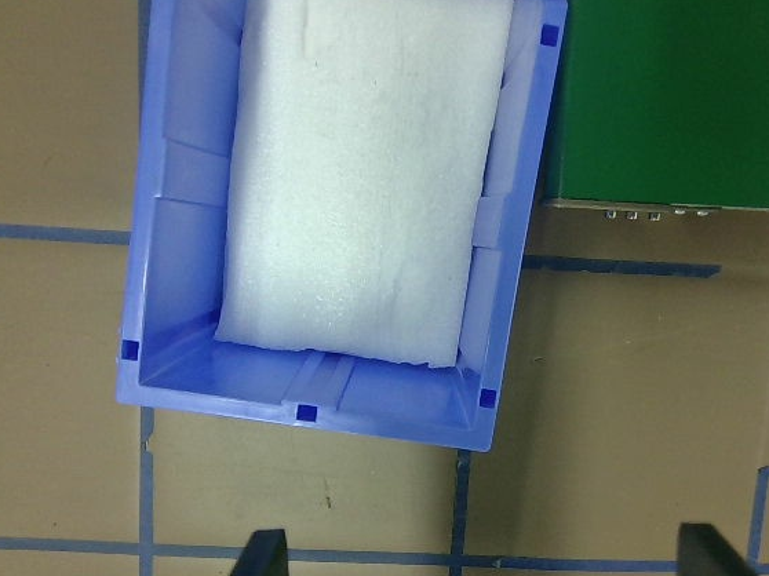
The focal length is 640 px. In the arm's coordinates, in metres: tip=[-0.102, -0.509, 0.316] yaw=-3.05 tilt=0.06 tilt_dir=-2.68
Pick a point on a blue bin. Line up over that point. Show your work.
Blue bin: at (171, 363)
Spot straight below the gripper: (427, 358)
Gap right in the image ~ -0.152 m
Gap up in the image ~ 0.012 m
Image right, in the arm's axes = (cos(yaw), sin(yaw)) = (cos(-3.05), sin(-3.05)) = (-0.996, -0.091)
Image up, in the arm's axes = (-sin(yaw), cos(yaw)) = (0.091, -0.996)
Move = gap right * image right + gap up * image up = -0.152 * (-0.996, -0.091) + 0.012 * (0.091, -0.996) = (0.152, 0.002) m
New position = tip + move = (-0.102, -0.509) + (0.152, 0.002) = (0.050, -0.507) m
Distance to move = sqrt(0.152**2 + 0.002**2) = 0.152 m
Already lined up (within 0.02 m)? 0.152 >= 0.02, so no
